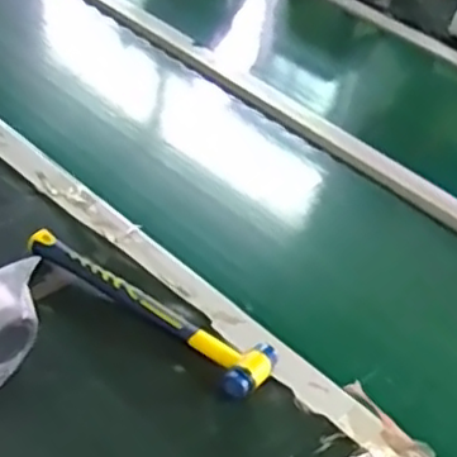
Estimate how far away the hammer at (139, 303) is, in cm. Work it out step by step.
Edges: (27, 249), (271, 377)
True size parallel to the image plane ≈ 23.9 cm
Size in the image = √((271 − 27)² + (377 − 249)²) = 276 px
Focal length ≈ 830 px
Distance = focal length × true size ÷ size in the image = 830 × 23.9 ÷ 276 = 71.9 cm
